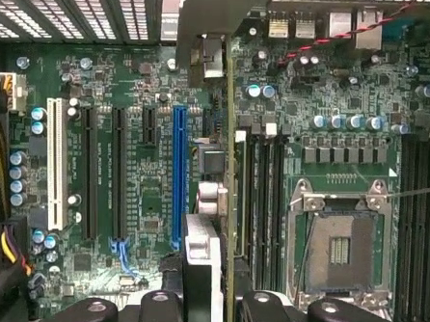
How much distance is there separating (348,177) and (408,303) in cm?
10.6

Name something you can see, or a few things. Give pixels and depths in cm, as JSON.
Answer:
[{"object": "square metal-framed CPU socket", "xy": [341, 246], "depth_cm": 28.2}, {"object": "gpu", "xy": [206, 265], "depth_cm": 12.6}, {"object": "green motherboard", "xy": [132, 198], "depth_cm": 25.9}]

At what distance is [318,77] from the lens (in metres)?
0.259

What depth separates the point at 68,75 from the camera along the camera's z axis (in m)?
0.238

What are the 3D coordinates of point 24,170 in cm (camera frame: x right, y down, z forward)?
(-12.8, 0.7, 24.5)

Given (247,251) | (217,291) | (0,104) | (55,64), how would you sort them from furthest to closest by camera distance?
(247,251) → (55,64) → (0,104) → (217,291)

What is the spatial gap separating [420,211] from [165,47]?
0.217 meters

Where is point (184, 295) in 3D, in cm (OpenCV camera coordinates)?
(-1.0, 4.4, 12.5)

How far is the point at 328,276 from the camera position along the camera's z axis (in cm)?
28.1

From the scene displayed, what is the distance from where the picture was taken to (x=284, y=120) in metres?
0.271

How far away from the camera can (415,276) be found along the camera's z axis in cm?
29.0

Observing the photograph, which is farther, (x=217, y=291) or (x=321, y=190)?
(x=321, y=190)

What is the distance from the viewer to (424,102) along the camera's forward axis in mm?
285

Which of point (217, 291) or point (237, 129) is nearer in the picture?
point (217, 291)

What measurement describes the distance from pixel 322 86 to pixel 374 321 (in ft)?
0.654

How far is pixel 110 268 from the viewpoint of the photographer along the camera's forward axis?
0.850 feet

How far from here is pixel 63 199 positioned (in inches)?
9.55

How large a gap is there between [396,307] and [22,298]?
26.2 centimetres
